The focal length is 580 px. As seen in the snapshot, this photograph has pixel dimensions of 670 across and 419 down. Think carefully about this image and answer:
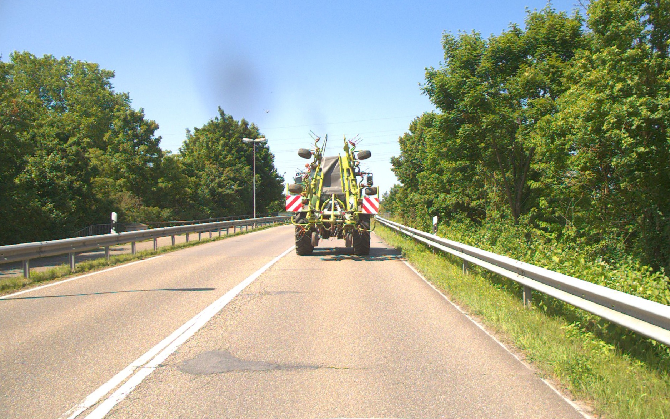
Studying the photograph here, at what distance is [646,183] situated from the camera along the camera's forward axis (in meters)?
13.4

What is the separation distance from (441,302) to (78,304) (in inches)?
222

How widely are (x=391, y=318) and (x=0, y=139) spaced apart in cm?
1594

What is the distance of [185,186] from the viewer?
159 ft

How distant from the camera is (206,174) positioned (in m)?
54.4

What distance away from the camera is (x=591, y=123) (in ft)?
40.7

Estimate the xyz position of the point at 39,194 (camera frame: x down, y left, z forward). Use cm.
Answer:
(-58, 1199, 2357)

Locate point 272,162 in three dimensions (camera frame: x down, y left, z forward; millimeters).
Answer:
(-5382, 7484, 69450)

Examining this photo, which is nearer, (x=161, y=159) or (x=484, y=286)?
(x=484, y=286)

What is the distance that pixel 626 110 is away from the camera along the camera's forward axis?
1166 cm

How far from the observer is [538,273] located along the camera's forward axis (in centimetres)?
742

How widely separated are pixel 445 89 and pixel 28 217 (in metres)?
15.8

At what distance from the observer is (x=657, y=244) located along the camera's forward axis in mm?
13934

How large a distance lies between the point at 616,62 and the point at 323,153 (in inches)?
314

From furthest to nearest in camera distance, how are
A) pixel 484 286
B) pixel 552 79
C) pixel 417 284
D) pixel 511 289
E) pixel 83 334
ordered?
pixel 552 79 > pixel 417 284 > pixel 484 286 > pixel 511 289 > pixel 83 334

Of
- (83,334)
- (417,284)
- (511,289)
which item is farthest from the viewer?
(417,284)

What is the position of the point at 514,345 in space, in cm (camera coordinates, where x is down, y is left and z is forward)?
(142, -196, 631)

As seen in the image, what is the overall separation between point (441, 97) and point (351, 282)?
12.3 m

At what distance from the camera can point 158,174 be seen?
43155 mm

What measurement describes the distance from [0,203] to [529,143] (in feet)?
56.9

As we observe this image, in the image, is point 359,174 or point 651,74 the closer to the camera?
point 651,74

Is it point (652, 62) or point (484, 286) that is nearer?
point (484, 286)

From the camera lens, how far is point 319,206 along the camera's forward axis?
15926mm
